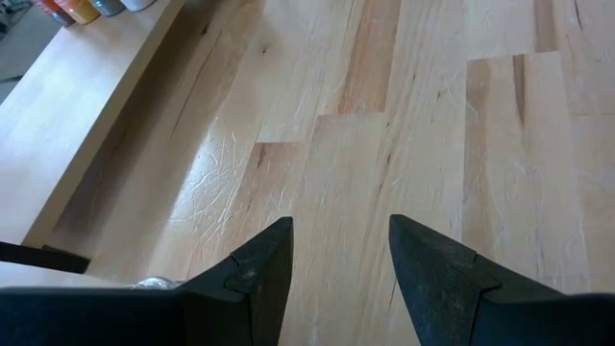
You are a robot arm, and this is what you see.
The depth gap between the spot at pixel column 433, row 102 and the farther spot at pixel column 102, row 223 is 63mm.
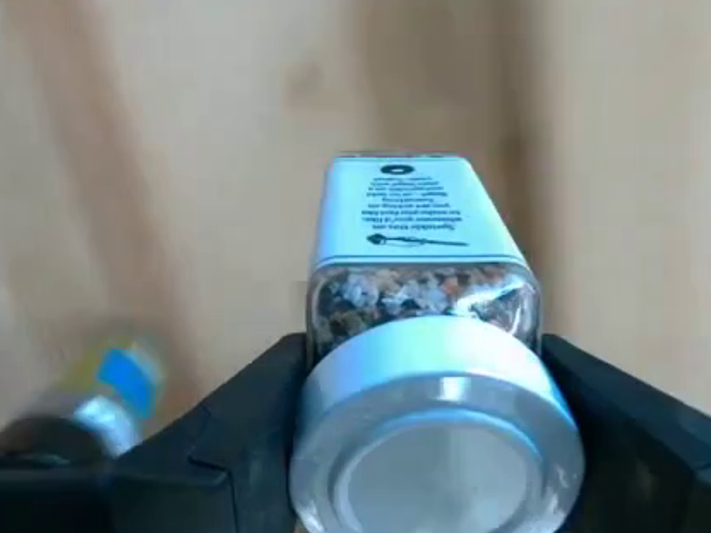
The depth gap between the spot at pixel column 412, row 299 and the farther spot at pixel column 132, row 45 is 145mm.
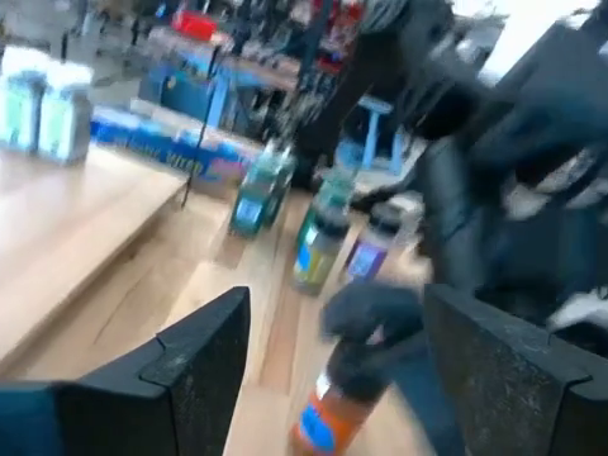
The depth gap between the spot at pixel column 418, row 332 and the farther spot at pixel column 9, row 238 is 165mm.
